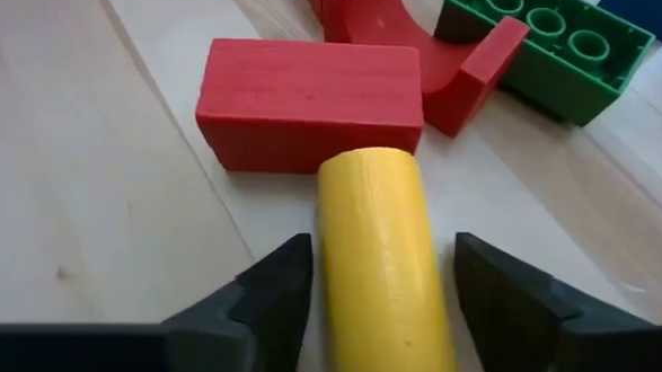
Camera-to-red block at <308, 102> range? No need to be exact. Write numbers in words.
ten centimetres
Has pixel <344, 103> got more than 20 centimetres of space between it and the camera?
no
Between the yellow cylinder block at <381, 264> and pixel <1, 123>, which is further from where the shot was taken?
pixel <1, 123>
